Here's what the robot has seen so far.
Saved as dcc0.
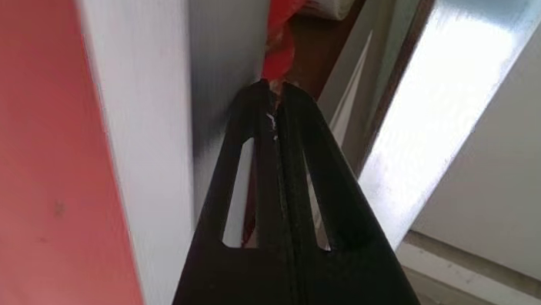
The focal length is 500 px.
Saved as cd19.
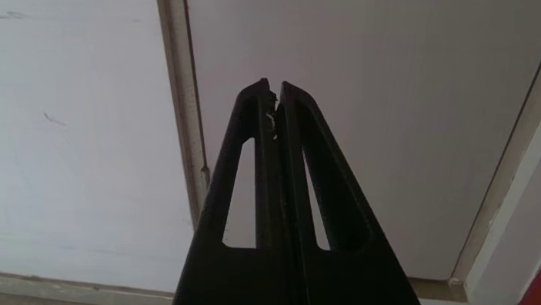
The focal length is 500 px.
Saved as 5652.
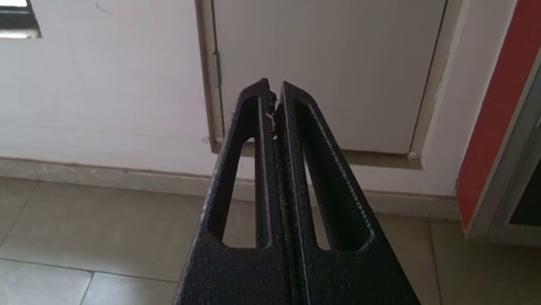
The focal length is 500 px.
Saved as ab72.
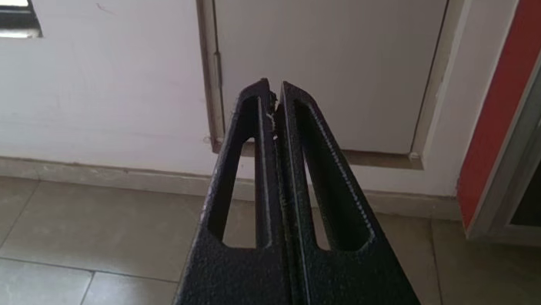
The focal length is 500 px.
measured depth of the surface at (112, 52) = 118.6 cm
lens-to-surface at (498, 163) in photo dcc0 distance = 106.5 cm
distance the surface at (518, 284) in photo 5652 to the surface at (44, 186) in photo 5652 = 133.7 cm
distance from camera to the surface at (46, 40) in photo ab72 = 117.8 cm
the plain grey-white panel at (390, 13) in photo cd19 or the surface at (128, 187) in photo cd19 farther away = the surface at (128, 187) in photo cd19
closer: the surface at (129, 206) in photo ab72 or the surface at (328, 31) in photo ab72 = the surface at (328, 31) in photo ab72
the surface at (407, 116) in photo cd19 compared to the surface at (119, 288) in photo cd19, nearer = the surface at (407, 116) in photo cd19
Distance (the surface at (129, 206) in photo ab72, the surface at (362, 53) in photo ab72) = 79.8 cm
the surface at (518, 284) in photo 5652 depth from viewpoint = 132.2 cm
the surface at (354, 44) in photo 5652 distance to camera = 114.1 cm
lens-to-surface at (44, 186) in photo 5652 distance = 151.6 cm
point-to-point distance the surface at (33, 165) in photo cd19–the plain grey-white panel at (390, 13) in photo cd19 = 69.1 cm
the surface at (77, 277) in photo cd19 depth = 119.5 cm
